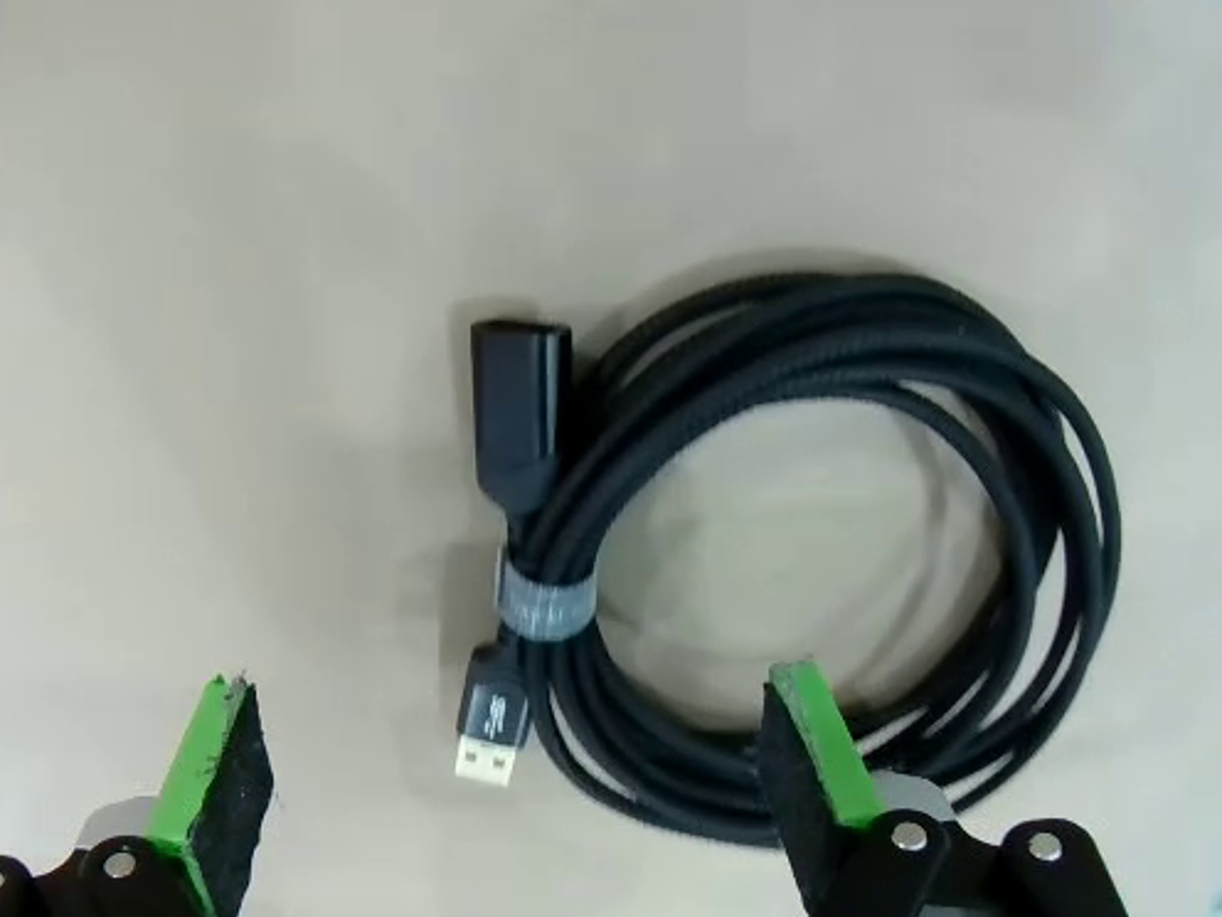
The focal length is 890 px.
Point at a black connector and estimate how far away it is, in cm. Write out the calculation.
Pixel: (521, 356)
Edges: (521, 321), (521, 516)
Size in pixels = 516 - 321 = 195 px
Real size ≈ 3.4 cm
Depth = focal length * real size / size in pixels = 890 * 3.4 / 195 = 15.5 cm
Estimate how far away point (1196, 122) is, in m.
0.145
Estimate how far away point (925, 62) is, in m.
0.144
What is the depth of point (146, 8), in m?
0.138
